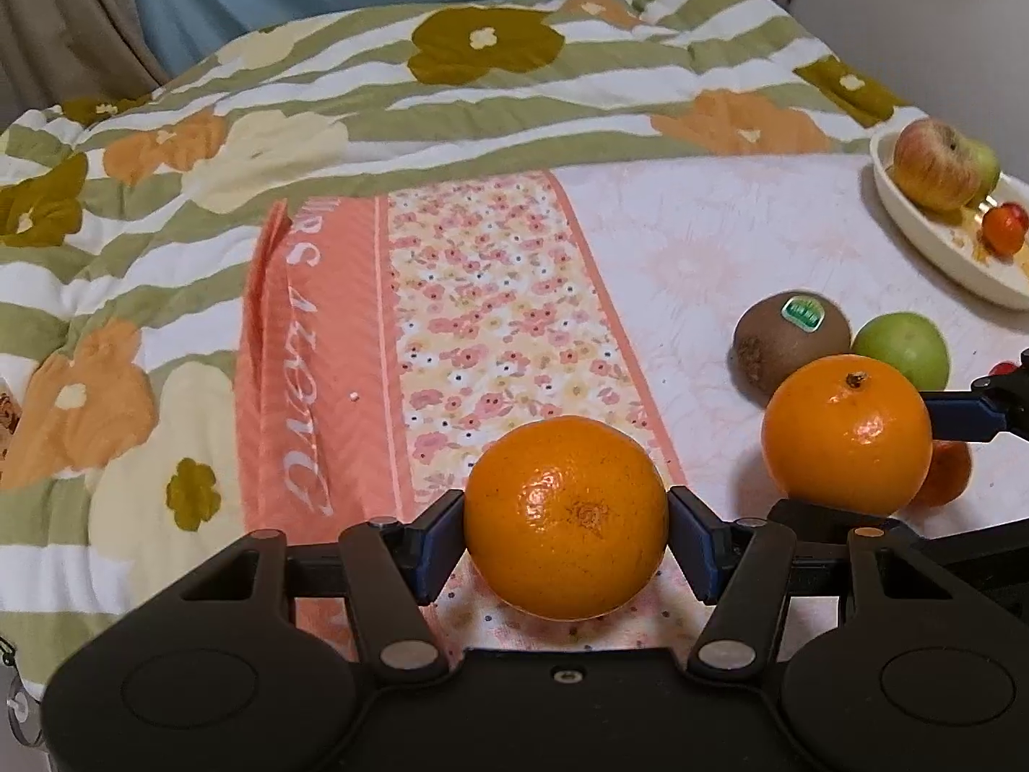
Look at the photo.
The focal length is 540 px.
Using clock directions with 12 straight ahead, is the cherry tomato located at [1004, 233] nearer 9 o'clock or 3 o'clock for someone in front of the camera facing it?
9 o'clock
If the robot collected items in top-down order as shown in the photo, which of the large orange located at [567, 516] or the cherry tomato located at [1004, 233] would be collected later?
the large orange
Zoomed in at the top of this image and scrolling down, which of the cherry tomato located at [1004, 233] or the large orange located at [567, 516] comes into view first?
the cherry tomato
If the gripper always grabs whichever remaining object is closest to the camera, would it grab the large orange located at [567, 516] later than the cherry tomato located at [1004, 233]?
no
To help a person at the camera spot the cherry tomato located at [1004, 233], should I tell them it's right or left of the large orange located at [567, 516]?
right
